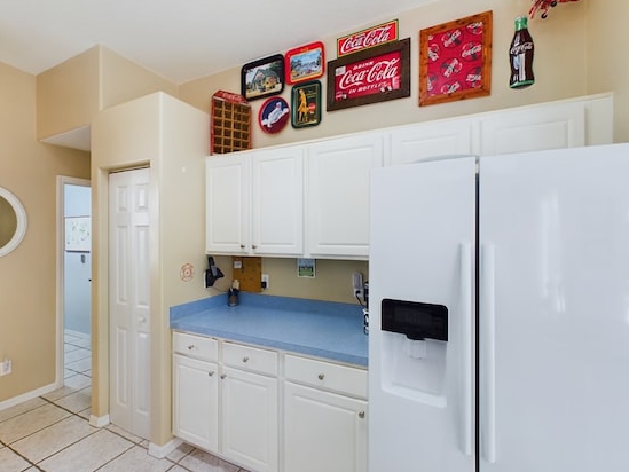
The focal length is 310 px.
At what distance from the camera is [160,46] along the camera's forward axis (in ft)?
8.01

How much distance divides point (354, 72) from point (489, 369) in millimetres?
2011

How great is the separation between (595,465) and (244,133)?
2613mm

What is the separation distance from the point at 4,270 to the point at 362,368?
3.14 m

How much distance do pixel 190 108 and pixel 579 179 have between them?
2.32 meters

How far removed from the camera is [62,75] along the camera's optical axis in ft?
8.75

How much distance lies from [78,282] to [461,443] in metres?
5.14

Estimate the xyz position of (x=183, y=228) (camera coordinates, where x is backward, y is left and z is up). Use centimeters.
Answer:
(-228, 94, 6)

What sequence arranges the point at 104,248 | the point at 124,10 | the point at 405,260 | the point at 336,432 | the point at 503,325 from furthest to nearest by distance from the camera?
the point at 104,248 > the point at 124,10 > the point at 336,432 > the point at 405,260 > the point at 503,325

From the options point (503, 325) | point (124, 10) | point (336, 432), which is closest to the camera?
point (503, 325)

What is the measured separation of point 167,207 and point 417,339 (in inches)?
70.8

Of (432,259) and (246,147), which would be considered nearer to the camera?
(432,259)

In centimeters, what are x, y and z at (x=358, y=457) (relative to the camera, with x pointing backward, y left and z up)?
(-158, -21, -108)

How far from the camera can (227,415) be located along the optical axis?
1.97 m

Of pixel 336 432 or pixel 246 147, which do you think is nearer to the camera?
pixel 336 432

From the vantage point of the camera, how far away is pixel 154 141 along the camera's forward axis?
212 cm

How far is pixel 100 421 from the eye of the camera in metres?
2.48

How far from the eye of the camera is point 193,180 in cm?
233

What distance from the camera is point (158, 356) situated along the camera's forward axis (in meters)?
2.14

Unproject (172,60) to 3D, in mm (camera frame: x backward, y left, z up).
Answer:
(-2634, 1211, 1505)

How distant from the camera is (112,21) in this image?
84.5 inches

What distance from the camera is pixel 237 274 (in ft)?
8.65

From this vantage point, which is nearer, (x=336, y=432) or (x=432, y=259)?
(x=432, y=259)
